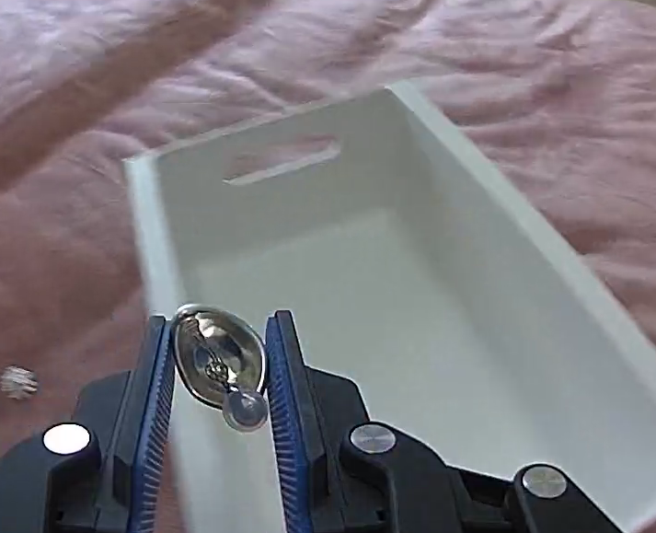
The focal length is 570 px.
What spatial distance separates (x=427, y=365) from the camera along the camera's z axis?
1.051 feet

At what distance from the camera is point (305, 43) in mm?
586

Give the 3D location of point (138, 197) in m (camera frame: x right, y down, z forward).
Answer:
(-0.102, -0.037, 0.292)

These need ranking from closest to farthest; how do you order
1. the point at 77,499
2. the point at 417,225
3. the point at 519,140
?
the point at 77,499
the point at 417,225
the point at 519,140

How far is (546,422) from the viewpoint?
273mm

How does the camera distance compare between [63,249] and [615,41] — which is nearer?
[63,249]

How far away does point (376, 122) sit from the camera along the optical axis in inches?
14.06

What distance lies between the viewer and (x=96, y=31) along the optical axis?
1.909 ft

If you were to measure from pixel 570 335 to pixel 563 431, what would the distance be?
5.9cm

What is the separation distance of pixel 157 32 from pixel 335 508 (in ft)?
2.060

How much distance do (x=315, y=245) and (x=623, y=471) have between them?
0.255 m

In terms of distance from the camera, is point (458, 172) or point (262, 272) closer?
point (458, 172)

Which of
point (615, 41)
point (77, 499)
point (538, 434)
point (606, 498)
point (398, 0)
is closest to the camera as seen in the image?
point (77, 499)

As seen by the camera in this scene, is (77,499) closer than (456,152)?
Yes

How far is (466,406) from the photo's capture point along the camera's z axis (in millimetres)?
300

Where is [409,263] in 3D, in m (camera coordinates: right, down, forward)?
(0.055, -0.001, 0.375)

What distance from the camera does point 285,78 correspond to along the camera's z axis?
53.7cm

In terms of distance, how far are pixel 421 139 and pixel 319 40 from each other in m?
0.328

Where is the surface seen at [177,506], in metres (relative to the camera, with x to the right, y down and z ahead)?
(-0.072, 0.127, 0.268)

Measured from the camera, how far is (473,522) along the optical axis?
7.5cm

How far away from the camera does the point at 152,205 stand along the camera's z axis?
285 mm

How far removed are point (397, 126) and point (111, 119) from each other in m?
0.297

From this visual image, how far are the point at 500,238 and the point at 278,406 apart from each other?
0.657ft
